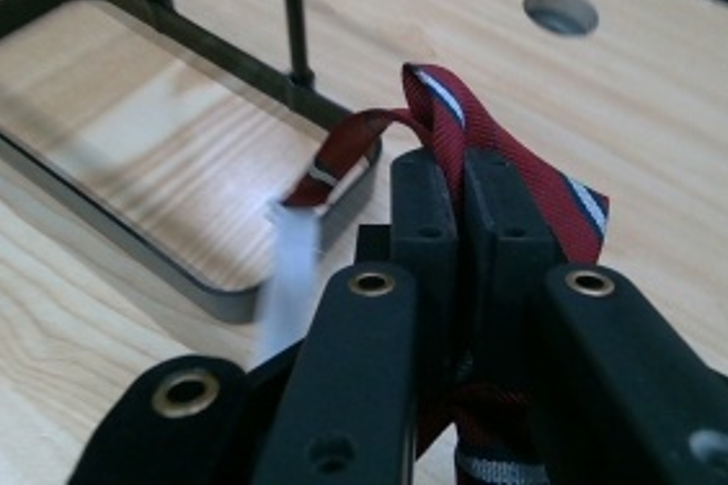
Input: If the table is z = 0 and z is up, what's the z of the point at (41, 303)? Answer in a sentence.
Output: Its height is 0.000 m.
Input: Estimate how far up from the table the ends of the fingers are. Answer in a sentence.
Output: The tips are 0.121 m up.
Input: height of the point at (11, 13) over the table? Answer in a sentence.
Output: It's 0.020 m up.
